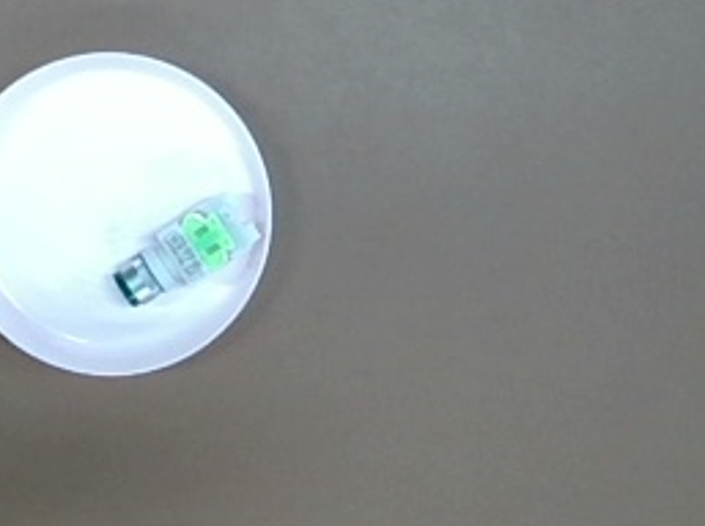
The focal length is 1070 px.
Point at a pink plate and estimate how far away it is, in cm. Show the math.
Location: (42, 206)
Endpoints: (111, 53), (111, 376)
Size in the image = 376 − 53 = 323 px
Physical size ≈ 18.5 cm
Distance from the camera = focal length × physical size / size in the image = 1070 × 18.5 / 323 = 61.3 cm
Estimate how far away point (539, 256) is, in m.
0.620
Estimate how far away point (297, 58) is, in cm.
61.0
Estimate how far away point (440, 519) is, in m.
0.636
